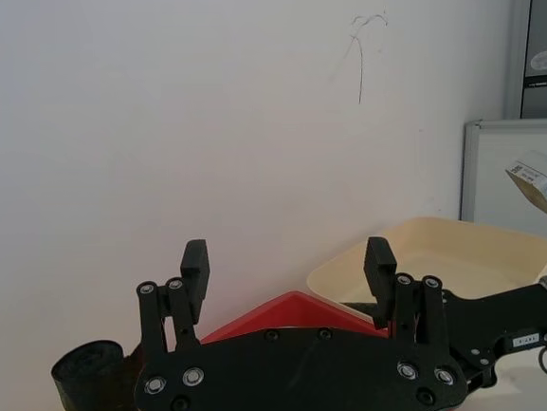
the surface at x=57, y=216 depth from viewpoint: 0.35 meters
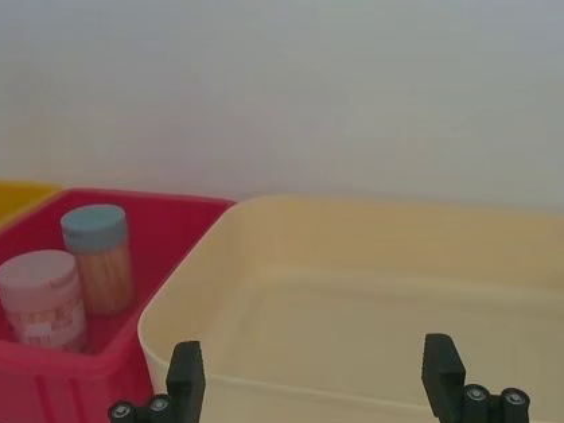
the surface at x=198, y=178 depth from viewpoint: 0.56 meters
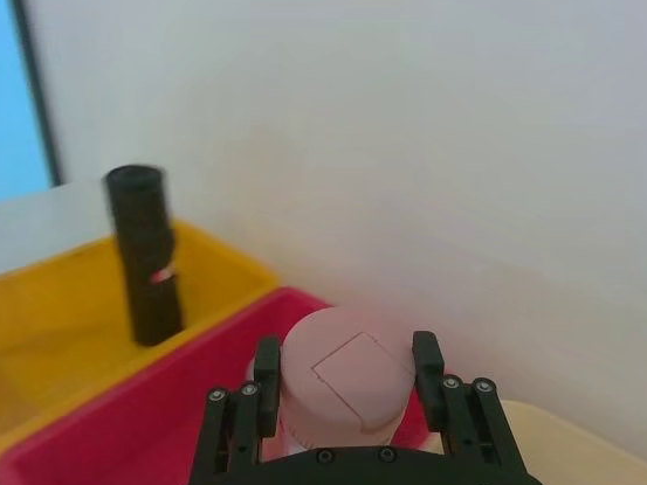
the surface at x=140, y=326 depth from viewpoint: 0.40 meters
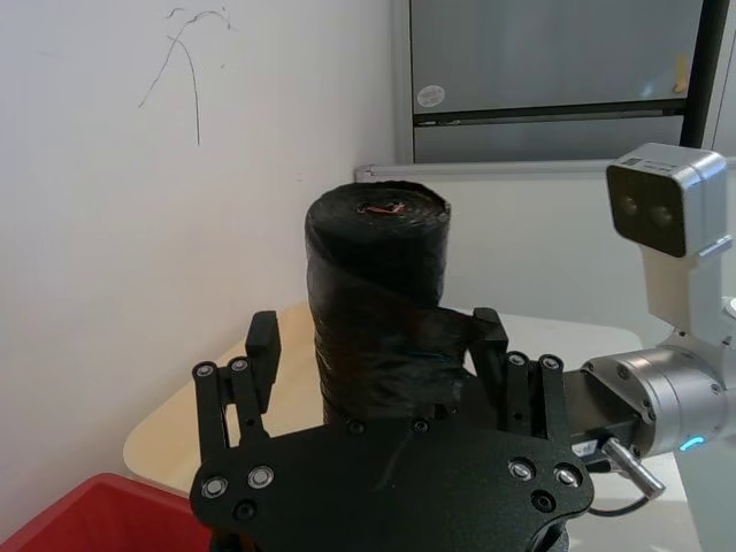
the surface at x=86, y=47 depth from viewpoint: 0.38 meters
